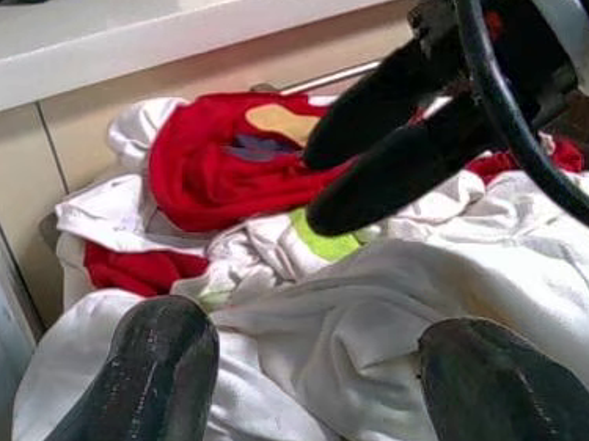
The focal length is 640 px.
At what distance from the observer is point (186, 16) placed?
1.773ft

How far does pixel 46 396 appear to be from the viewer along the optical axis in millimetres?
285

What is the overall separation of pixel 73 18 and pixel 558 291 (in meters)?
0.445

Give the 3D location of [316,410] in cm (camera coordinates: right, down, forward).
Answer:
(0.9, 7.7, 25.1)

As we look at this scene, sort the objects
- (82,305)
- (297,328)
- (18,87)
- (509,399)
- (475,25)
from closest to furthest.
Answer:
(509,399), (475,25), (297,328), (82,305), (18,87)

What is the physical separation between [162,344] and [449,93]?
20.5cm

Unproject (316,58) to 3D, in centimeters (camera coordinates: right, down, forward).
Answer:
(2.1, -15.7, 64.4)

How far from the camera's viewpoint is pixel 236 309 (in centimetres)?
29.3

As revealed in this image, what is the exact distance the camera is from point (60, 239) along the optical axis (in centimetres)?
41.5

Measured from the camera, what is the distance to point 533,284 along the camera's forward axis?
294 millimetres

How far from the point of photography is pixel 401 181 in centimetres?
23.1

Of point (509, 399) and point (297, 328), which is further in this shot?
point (297, 328)

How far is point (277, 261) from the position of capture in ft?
1.194

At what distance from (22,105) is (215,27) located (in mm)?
175

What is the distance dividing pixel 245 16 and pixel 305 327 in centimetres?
37.6

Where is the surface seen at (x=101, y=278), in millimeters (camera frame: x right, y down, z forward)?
(-117, 36, 379)

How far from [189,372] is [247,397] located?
0.581 ft

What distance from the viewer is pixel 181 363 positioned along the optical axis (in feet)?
0.263

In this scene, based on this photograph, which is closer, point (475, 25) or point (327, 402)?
point (475, 25)

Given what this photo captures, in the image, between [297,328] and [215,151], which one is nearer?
[297,328]

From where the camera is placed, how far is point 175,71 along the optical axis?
1.848ft

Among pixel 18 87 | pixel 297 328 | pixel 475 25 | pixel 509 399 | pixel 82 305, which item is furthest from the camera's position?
pixel 18 87

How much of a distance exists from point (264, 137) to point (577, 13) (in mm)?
292
